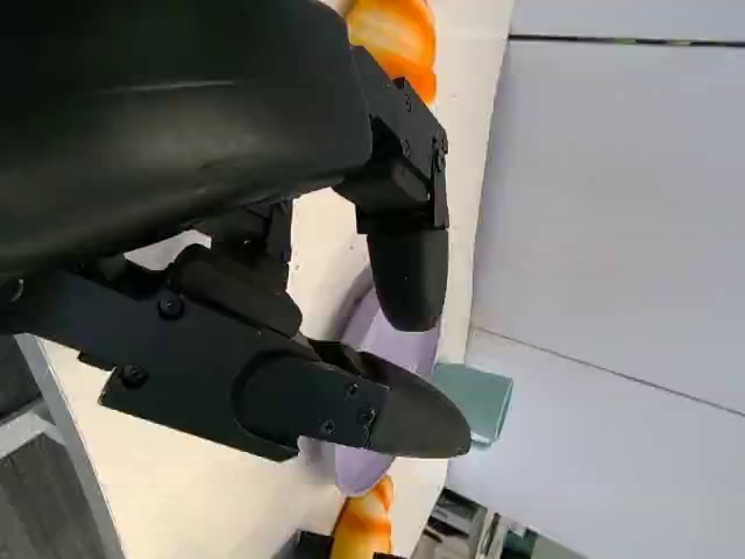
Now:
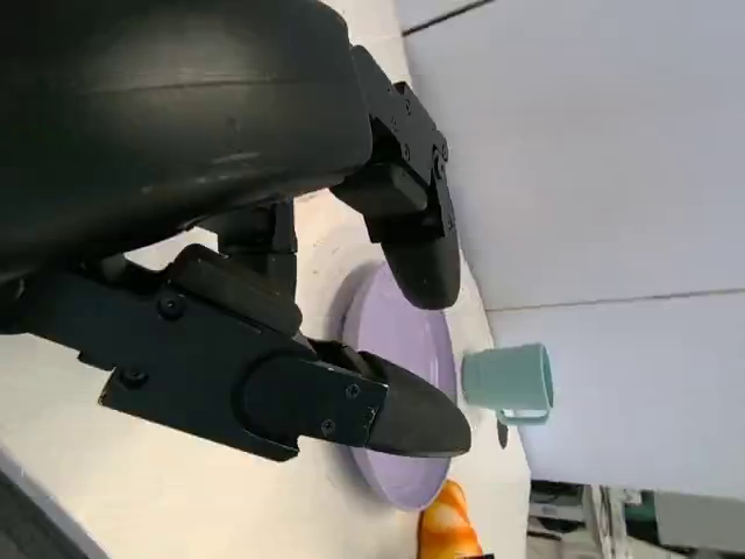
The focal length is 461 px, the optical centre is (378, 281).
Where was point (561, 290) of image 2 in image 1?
[548, 336]
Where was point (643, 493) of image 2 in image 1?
[527, 530]
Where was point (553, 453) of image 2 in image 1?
[474, 473]
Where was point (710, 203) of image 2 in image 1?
[718, 317]
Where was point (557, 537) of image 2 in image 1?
[439, 539]
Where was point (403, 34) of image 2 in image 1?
[510, 37]
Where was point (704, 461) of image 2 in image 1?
[603, 532]
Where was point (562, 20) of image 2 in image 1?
[666, 92]
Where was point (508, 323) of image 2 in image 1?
[485, 345]
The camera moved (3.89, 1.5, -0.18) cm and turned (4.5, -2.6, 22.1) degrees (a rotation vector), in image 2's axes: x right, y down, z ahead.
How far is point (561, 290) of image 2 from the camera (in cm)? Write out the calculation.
Match in image 1: (548, 336)
Lens distortion: small
Without the rotation = (548, 336) rotated by (-4.5, 2.6, -22.1) degrees = (588, 299)
Disparity in x = 588 - 561 = 27 px
Pixels from centre = 588 - 378 = 210 px
Depth = (focal length * move right - pixels from centre * move ahead) / disparity = (461 * 3.89 - 210 * (-0.18)) / 27 = (1793.29 - (-37.8)) / 27 = 1831.09 / 27 = 67.8 cm
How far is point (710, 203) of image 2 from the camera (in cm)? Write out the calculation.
Match in image 1: (718, 317)
Lens distortion: small
Without the rotation = (718, 317) rotated by (-4.5, 2.6, -22.1) degrees = (745, 215)
Disparity in x = 745 - 710 = 35 px
Pixels from centre = 745 - 378 = 367 px
Depth = (focal length * move right - pixels from centre * move ahead) / disparity = (461 * 3.89 - 367 * (-0.18)) / 35 = (1793.29 - (-66.06)) / 35 = 1859.35 / 35 = 53.1 cm
